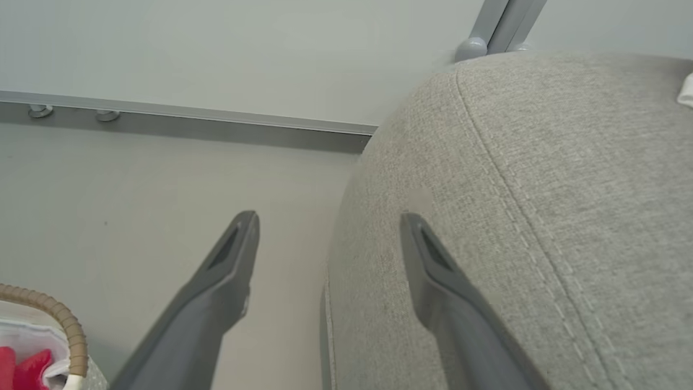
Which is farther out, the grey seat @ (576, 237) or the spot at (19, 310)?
The spot at (19, 310) is further away.
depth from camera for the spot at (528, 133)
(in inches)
Roughly 6.4in.
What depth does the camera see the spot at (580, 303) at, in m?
Approximately 0.116m.
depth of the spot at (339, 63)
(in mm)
The camera is 484mm from the spot at (339, 63).
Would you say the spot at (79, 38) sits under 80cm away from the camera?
yes
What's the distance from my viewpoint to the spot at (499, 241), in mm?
It's roughly 140mm from the lens.
